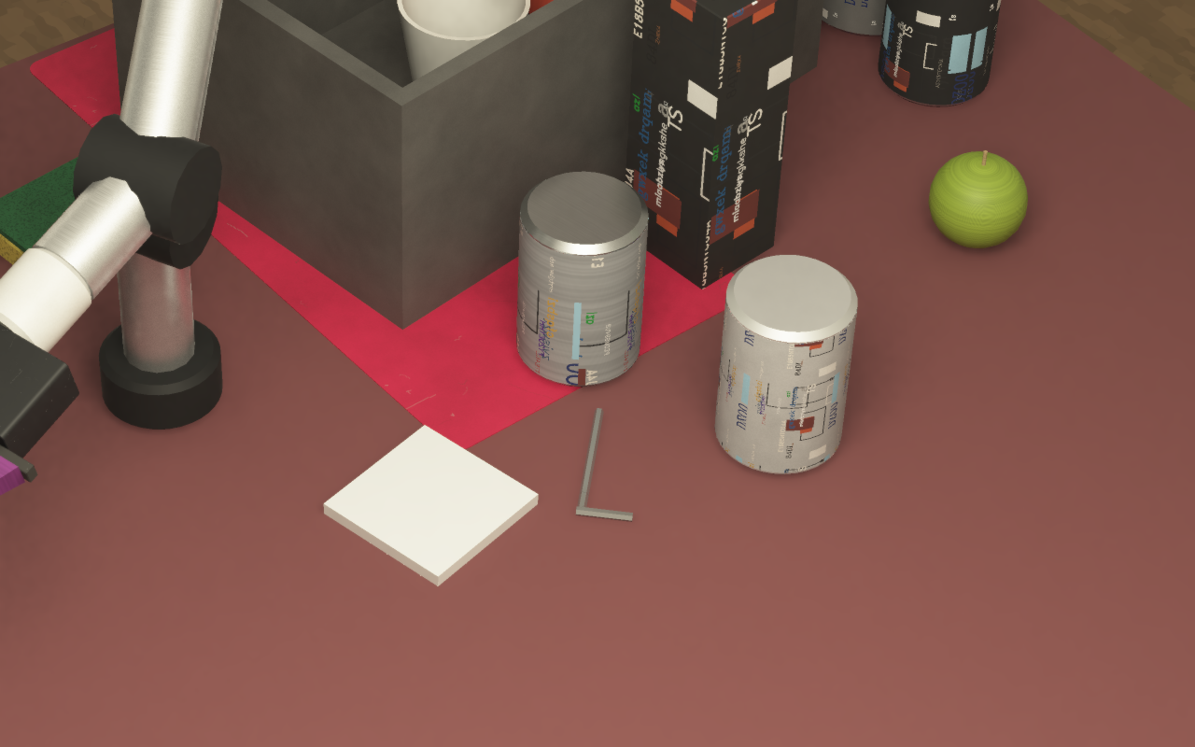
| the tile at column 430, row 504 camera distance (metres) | 1.80 |
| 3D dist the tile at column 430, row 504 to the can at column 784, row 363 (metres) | 0.21 |
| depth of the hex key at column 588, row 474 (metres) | 1.82 |
